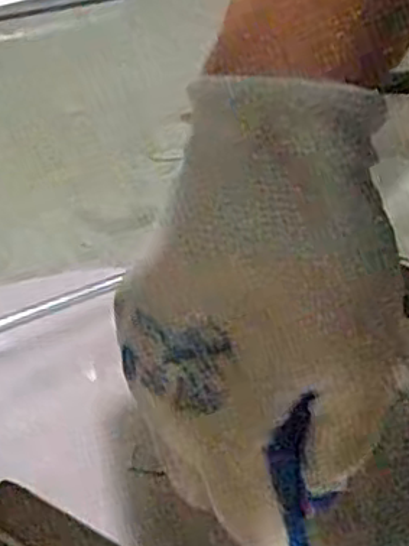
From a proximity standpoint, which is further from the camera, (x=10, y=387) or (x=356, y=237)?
(x=10, y=387)

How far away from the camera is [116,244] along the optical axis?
1.864 ft

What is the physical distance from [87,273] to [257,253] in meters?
0.322

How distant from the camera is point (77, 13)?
33.57 inches

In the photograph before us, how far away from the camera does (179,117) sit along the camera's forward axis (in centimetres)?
69.2

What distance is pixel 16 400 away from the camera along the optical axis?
0.454 meters

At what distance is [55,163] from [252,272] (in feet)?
1.466

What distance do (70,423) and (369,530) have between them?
0.173 meters

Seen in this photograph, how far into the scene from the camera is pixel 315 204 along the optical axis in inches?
9.35

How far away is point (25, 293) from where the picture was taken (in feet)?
1.741

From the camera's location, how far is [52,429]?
443 millimetres

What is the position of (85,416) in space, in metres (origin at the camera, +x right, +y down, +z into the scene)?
(-0.066, 0.081, 0.452)

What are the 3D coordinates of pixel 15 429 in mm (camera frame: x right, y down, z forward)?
(-103, 86, 439)

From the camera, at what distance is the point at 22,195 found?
0.624 m

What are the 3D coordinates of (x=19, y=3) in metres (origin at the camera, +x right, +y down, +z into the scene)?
(-0.179, -0.259, 0.829)

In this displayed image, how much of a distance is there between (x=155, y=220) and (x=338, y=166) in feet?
1.181

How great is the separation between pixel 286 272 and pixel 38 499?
0.235m

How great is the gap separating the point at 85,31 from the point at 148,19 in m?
0.066

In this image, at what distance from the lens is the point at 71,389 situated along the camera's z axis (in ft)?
1.521
